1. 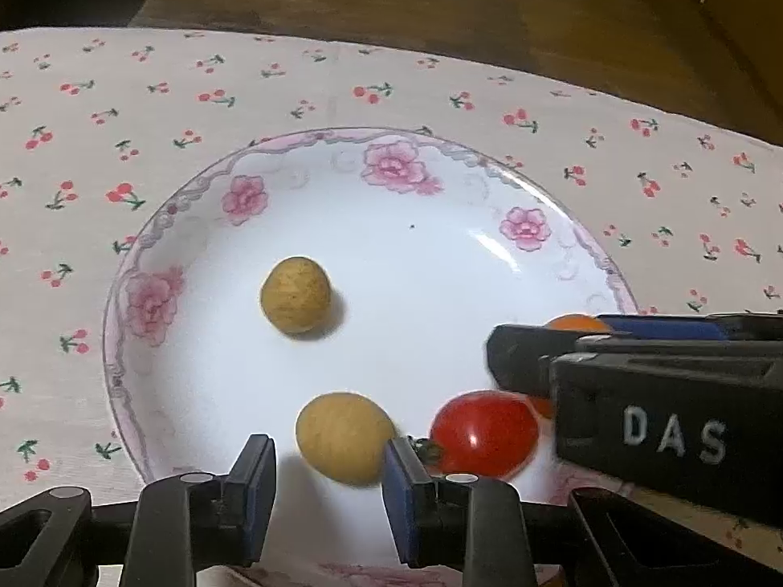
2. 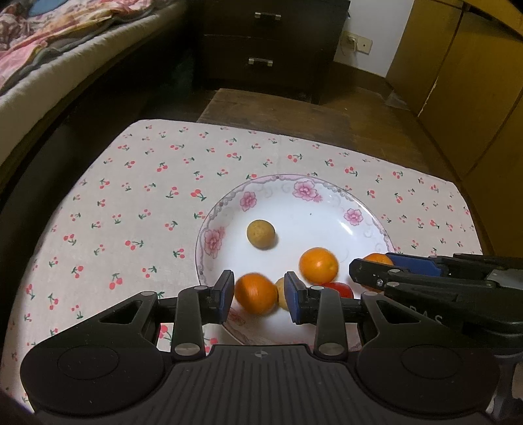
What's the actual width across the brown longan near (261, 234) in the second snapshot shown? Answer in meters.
roughly 0.026 m
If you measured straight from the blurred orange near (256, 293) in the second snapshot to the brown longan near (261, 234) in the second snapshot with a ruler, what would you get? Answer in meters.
roughly 0.063 m
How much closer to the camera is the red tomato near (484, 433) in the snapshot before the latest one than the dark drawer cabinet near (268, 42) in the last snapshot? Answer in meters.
0.565 m
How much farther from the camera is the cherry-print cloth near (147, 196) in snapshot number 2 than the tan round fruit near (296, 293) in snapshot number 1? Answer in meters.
0.055 m
